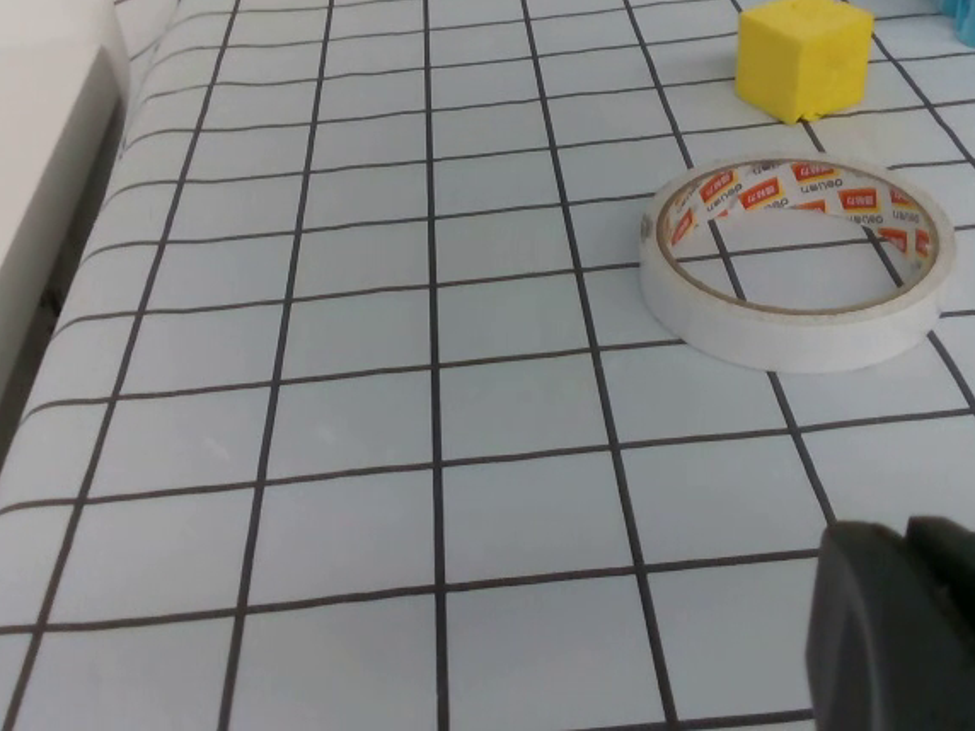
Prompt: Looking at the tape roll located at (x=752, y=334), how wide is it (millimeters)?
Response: approx. 90 millimeters

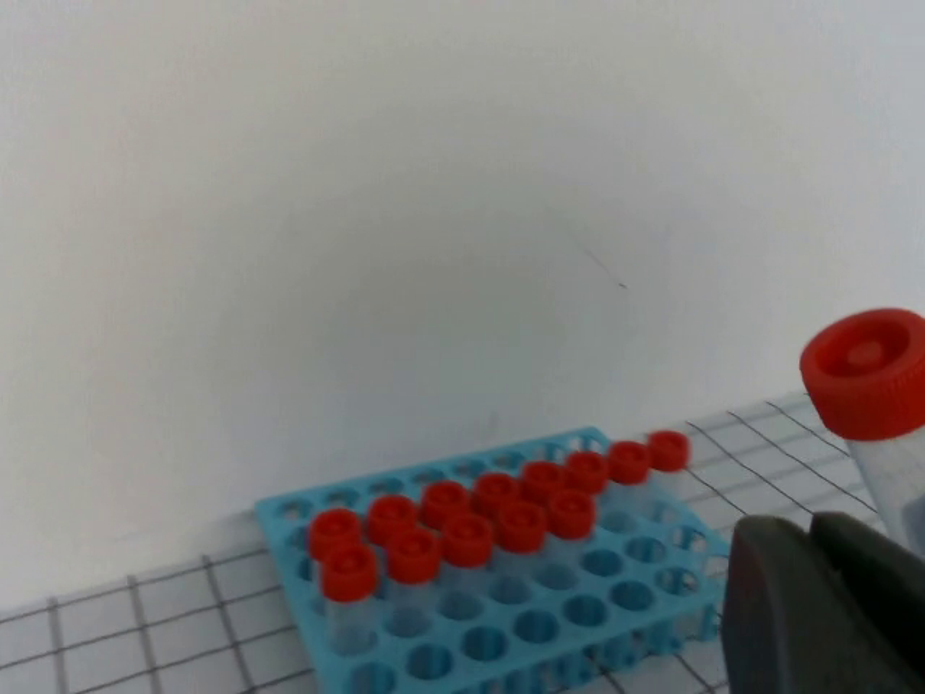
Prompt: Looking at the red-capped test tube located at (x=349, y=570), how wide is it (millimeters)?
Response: approx. 25 millimeters

